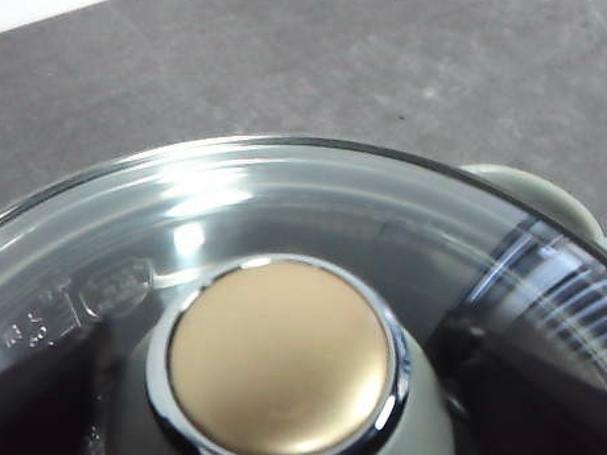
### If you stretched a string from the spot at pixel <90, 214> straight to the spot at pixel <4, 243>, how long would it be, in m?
About 0.026 m.

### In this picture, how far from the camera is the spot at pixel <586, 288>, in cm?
It's 17.4 cm away.

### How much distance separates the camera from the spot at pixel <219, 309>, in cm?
It's roughly 11.4 cm from the lens.

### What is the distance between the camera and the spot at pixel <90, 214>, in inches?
Its depth is about 7.3 in.

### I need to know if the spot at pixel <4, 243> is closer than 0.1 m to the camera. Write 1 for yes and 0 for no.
0

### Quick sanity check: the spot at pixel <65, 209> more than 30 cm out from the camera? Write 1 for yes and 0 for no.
0

